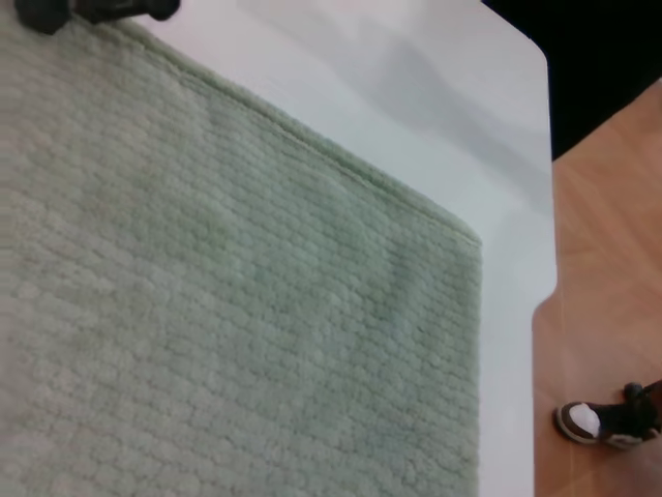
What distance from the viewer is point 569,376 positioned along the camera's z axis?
165.5cm

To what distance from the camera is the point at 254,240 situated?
323 millimetres

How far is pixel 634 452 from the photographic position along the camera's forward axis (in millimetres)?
1628

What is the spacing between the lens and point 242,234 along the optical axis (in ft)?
1.054

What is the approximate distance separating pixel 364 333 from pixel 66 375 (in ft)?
0.476

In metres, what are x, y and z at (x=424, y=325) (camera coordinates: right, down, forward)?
(0.056, 0.041, 0.349)

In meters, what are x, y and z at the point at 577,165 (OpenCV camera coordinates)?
(0.944, -0.320, 2.368)

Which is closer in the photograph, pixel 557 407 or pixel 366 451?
pixel 366 451

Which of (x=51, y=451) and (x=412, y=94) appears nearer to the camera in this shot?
(x=51, y=451)

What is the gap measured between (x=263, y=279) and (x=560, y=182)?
2.109 m

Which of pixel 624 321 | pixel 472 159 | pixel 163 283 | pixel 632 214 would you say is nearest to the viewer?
pixel 163 283

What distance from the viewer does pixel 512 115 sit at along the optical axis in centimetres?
58.0

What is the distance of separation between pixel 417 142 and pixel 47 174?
272mm

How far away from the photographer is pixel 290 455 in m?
0.265

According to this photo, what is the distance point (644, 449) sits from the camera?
65.35 inches

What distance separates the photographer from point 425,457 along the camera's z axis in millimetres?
300

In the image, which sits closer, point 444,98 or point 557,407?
point 444,98

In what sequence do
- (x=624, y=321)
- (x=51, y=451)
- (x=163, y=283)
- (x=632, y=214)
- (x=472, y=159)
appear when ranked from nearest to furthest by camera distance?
(x=51, y=451) < (x=163, y=283) < (x=472, y=159) < (x=624, y=321) < (x=632, y=214)

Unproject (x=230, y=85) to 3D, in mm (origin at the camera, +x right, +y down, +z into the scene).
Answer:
(-57, -100, 380)

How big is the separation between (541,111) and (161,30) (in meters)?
0.386

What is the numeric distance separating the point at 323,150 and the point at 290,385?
0.162m

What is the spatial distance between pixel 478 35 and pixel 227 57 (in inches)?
13.42

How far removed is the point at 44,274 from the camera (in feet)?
0.838
